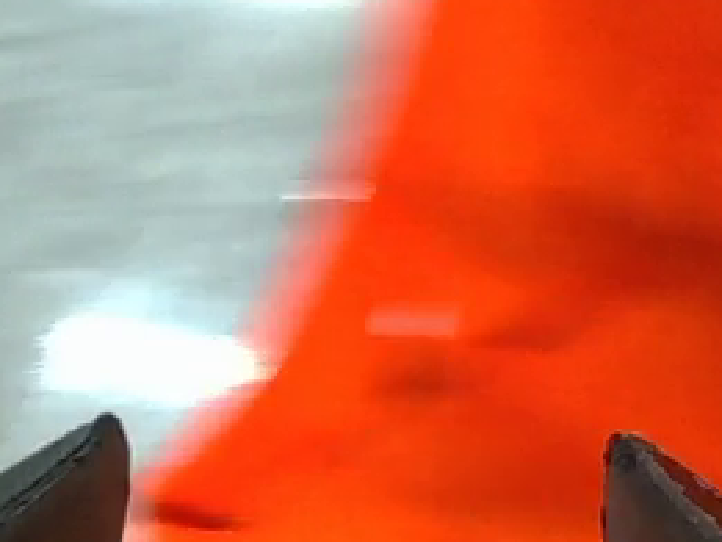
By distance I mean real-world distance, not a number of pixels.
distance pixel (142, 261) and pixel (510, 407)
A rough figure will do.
Approximately 9 centimeters
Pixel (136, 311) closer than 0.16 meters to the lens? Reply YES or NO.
NO
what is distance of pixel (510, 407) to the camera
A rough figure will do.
Approximately 24 centimeters
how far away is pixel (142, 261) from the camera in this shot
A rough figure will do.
Approximately 25 centimeters
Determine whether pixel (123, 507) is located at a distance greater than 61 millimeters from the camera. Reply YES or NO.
YES
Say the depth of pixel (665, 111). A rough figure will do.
Approximately 22 centimeters
